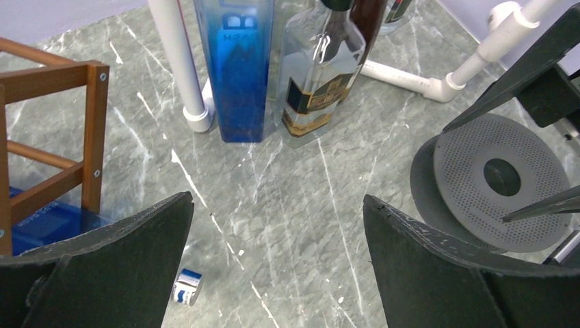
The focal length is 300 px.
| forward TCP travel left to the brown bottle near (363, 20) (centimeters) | 25.1 |
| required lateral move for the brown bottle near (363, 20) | right |
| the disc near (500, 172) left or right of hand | right |
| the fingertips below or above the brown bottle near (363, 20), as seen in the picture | below |
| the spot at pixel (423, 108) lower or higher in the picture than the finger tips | higher |
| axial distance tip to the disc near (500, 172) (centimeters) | 17.3 |
